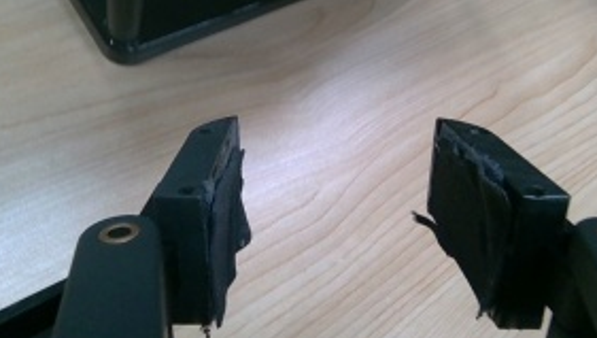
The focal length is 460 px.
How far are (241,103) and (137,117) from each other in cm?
5.3

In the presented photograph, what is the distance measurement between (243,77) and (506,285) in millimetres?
189

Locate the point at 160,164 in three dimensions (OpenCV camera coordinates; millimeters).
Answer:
(-64, -2, 213)

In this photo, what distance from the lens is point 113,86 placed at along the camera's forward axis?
0.711 feet

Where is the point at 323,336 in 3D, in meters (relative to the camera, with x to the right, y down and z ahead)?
(0.011, 0.077, 0.214)

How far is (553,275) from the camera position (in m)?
0.078

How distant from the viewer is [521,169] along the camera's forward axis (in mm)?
81

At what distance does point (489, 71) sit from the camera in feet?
1.032

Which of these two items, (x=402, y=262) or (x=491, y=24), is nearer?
(x=402, y=262)

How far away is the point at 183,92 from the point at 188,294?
16.6 cm

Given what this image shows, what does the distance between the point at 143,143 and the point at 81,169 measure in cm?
2.9

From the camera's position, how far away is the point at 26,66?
0.205 m

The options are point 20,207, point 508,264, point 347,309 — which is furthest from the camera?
point 347,309

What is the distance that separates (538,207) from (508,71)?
0.924ft

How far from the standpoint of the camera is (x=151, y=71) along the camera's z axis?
226 millimetres

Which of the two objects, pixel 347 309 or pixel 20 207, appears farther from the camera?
pixel 347 309

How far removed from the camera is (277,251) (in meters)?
0.219

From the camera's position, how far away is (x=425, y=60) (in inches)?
11.65

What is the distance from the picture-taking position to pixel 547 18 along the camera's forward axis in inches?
14.13

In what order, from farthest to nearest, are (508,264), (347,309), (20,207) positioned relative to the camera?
(347,309), (20,207), (508,264)

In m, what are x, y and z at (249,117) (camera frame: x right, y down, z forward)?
(-0.025, -0.026, 0.237)

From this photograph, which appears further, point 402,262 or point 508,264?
point 402,262

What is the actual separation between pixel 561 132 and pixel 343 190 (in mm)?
180
